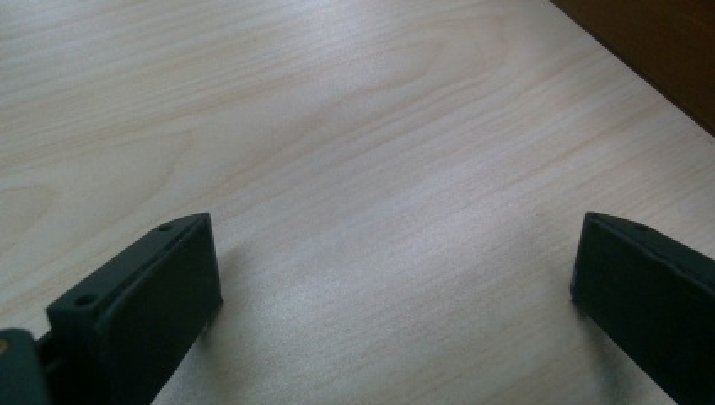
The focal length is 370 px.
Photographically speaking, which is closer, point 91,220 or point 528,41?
point 91,220

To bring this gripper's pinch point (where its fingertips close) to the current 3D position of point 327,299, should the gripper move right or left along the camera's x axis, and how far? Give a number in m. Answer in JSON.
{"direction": "left", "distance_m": 0.018}

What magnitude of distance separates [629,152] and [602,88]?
2.8cm

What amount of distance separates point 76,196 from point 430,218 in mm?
111

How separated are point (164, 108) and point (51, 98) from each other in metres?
0.041

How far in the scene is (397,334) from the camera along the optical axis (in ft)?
0.320

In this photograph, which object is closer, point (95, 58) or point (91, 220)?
point (91, 220)

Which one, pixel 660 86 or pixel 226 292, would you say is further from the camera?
pixel 660 86

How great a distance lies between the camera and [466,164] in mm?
119

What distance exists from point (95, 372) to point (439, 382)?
0.244 ft

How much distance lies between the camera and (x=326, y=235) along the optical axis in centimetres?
11.0

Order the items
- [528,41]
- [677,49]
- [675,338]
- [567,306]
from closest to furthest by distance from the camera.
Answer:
[675,338] < [567,306] < [677,49] < [528,41]

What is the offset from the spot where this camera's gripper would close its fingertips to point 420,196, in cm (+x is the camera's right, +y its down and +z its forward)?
(1.0, -0.9, 0.1)

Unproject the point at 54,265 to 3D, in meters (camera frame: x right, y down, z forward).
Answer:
(-0.088, 0.018, 0.105)

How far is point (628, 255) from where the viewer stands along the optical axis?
0.241 feet

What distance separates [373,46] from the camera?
142mm

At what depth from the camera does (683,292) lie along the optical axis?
2.40 inches

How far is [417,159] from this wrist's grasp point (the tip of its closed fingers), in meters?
0.025

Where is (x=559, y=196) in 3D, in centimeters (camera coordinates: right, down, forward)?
(6.3, -0.2, 11.4)

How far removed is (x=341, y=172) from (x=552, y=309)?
7.3 cm

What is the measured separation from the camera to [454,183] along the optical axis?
4.60 inches

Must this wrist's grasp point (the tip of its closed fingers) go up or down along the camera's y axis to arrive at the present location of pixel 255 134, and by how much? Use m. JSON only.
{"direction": "up", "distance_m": 0.031}

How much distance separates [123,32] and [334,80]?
3.47 inches

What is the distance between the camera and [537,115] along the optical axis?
0.128m

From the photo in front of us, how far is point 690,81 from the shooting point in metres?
0.122

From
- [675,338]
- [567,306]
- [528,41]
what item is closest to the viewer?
[675,338]

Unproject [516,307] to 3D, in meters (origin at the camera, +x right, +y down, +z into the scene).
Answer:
(0.044, 0.029, 0.100)
